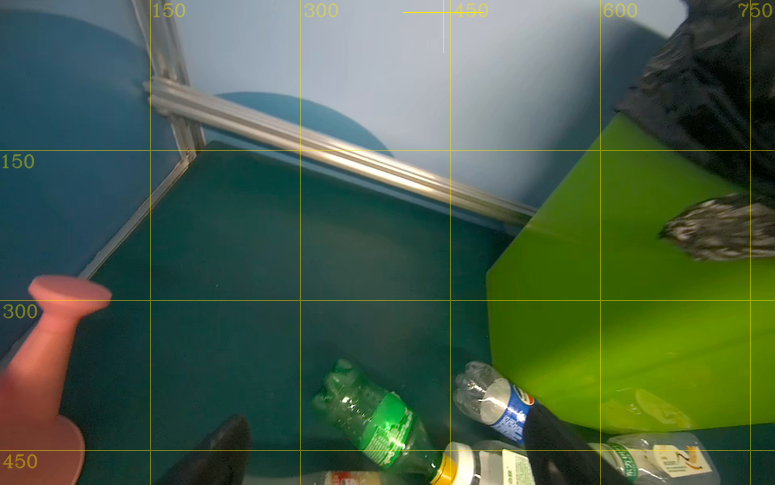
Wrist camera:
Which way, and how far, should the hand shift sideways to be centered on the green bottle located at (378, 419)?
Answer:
In the left-right direction, the green bottle located at (378, 419) is displaced from the claw by 3 millimeters left.
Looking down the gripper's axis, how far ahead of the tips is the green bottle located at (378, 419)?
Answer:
Along where the gripper points, the separation between its tips and the green bottle located at (378, 419) is 115 millimeters.
